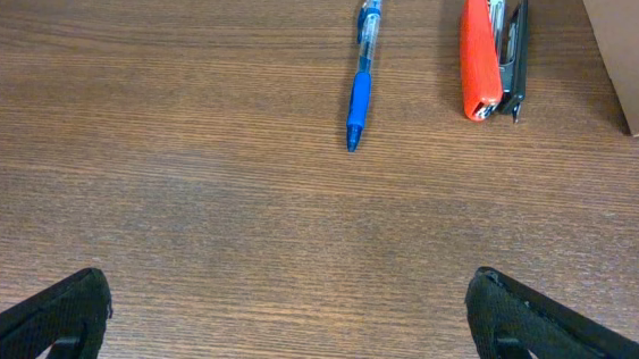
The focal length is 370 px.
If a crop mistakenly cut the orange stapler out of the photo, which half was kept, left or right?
Left.
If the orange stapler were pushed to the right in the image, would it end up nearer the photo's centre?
No.
